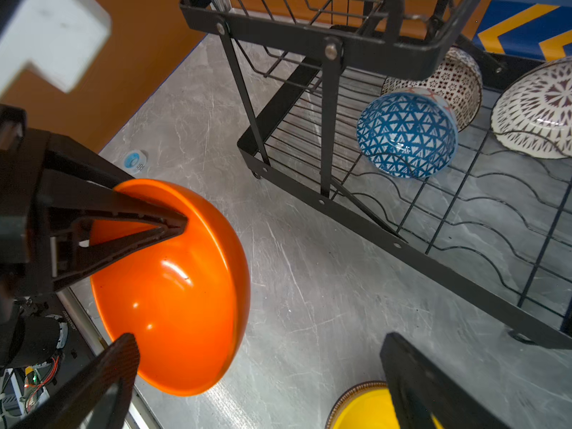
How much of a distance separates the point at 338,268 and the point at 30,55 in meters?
0.328

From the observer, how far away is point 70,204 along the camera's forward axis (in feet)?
0.333

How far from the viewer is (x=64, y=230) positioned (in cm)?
10.3

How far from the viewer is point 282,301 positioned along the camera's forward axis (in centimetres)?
33.0

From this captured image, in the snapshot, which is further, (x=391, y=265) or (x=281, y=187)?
(x=281, y=187)

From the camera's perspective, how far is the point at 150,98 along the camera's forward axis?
1.811ft

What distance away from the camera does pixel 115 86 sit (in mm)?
499

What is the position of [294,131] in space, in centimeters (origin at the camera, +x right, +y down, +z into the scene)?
(1.3, -14.0, 43.6)

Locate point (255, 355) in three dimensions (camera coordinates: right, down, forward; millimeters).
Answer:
(-40, 168, 309)

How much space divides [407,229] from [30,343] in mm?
547

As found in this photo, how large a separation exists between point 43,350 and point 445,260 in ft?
1.875

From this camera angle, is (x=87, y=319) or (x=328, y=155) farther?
(x=87, y=319)

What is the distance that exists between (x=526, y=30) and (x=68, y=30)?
0.605 metres

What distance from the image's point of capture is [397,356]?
9.3 cm

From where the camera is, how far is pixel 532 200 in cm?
32.7

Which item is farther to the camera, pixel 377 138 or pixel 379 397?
pixel 377 138

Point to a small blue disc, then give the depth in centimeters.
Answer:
(134, 161), 47.3 centimeters

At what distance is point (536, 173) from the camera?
1.107 feet
